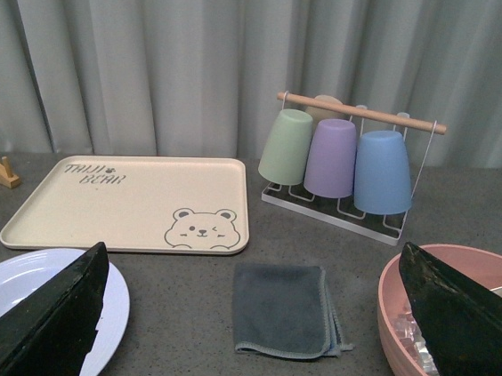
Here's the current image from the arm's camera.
Measured left/right from the fingertips, the pink bowl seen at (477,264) sits 280 mm right.
The grey cloth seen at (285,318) is located 357 mm from the end effector's fingertips.
For the fingertips to be even with the pink bowl, the arm must advance 211 mm.
As shown by the wrist cam, the gripper reaches the pink bowl in aim by moving down.
